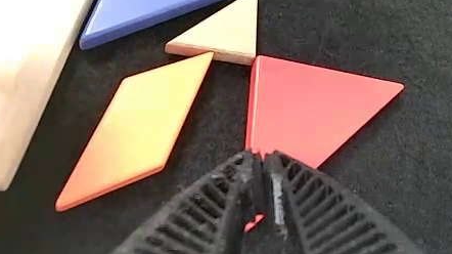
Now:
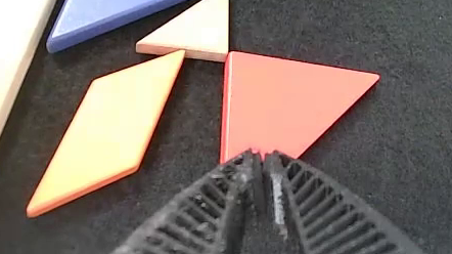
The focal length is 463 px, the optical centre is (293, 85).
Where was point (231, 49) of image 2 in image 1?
[258, 53]
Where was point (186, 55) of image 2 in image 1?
[214, 58]
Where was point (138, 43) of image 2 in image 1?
[168, 43]
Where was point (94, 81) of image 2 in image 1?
[124, 80]
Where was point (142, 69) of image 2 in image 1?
[171, 69]
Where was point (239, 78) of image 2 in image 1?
[265, 82]
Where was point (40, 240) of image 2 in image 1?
[67, 235]
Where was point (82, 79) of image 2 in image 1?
[112, 77]
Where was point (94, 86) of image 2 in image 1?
[124, 85]
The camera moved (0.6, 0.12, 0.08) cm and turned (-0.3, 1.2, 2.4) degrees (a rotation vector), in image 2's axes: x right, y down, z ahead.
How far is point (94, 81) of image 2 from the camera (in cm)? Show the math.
In image 1: (124, 80)
Lens distortion: small
With the camera's turn undone = (124, 80) rotated by (0.3, -1.2, -2.4) degrees = (113, 85)
Disparity in x = 113 - 94 = 19 px
Pixels from centre = 113 - 293 = -180 px
Depth = (focal length * move right - pixels from centre * move ahead) / disparity = (463 * 0.6 - (-180) * 0.08) / 19 = (277.8 - (-14.4)) / 19 = 292.2 / 19 = 15.4 cm
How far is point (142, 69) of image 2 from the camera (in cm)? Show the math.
In image 1: (171, 69)
Lens distortion: small
With the camera's turn undone = (171, 69) rotated by (0.3, -1.2, -2.4) degrees = (160, 72)
Disparity in x = 160 - 142 = 18 px
Pixels from centre = 160 - 293 = -133 px
Depth = (focal length * move right - pixels from centre * move ahead) / disparity = (463 * 0.6 - (-133) * 0.08) / 18 = (277.8 - (-10.64)) / 18 = 288.44 / 18 = 16.0 cm
